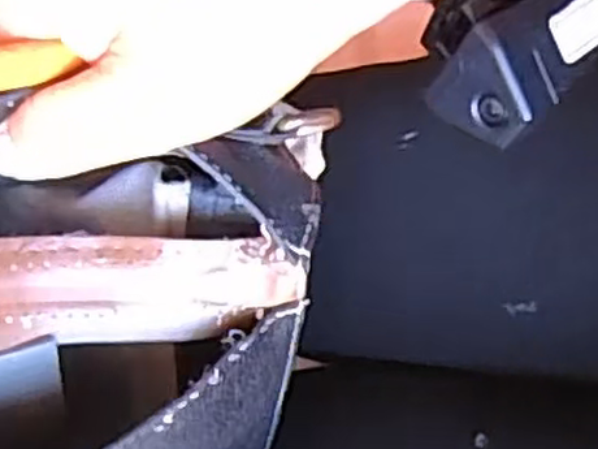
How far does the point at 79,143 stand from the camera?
0.229 m

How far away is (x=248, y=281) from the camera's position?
274mm

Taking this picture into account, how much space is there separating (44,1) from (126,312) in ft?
0.312

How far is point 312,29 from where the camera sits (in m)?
0.237

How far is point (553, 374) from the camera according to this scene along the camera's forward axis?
0.454 m

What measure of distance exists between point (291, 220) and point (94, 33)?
0.085m

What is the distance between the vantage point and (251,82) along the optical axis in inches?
9.24

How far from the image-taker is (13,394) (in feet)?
0.877

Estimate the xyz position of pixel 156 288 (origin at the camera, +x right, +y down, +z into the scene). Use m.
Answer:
(-0.043, 0.019, 0.269)

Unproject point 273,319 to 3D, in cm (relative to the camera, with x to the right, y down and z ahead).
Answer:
(-0.8, 2.9, 27.9)

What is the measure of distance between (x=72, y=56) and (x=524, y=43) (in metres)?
0.121

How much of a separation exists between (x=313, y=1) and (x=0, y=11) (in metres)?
0.077

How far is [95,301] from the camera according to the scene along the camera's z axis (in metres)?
0.266

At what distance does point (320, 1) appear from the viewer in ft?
0.770

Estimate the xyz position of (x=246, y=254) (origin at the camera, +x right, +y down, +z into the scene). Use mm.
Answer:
(-16, 9, 271)

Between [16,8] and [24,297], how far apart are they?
8.4 centimetres

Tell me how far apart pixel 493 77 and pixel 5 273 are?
14.8cm

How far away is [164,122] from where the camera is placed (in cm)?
23.0
